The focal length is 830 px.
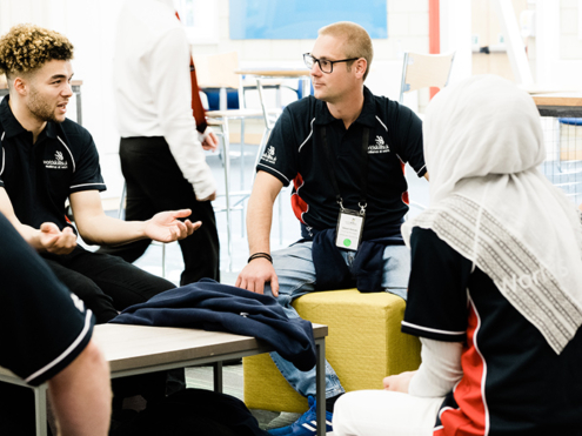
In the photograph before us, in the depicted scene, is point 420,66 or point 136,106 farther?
point 420,66

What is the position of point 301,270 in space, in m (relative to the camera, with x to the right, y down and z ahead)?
(0.04, 0.18, 2.76)

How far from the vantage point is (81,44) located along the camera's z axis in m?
6.09

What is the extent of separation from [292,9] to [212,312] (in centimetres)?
969

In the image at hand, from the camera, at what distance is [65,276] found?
8.32 ft

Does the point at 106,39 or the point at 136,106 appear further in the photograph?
the point at 106,39

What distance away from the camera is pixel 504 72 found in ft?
35.2

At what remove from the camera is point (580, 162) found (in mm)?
6460

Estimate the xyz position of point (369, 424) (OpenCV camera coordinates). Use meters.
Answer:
(0.15, 0.40, 1.59)

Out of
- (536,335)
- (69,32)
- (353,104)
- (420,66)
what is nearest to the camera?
(536,335)

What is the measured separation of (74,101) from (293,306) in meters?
4.04

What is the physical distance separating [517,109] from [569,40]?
876 cm

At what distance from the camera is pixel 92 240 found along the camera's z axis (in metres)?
2.79

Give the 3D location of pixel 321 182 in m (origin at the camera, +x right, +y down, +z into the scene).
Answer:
(0.11, -0.12, 2.90)

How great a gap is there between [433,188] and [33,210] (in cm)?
158

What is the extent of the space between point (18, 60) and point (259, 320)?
4.46 feet

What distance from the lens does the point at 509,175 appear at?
147 cm

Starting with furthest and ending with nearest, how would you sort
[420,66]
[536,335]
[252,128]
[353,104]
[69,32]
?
[252,128], [69,32], [420,66], [353,104], [536,335]

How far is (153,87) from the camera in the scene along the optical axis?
10.1 feet

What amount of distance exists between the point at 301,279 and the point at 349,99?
650 mm

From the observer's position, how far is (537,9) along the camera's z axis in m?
9.62

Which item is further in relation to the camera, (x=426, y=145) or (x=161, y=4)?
(x=161, y=4)

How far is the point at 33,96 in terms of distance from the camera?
2.64 m
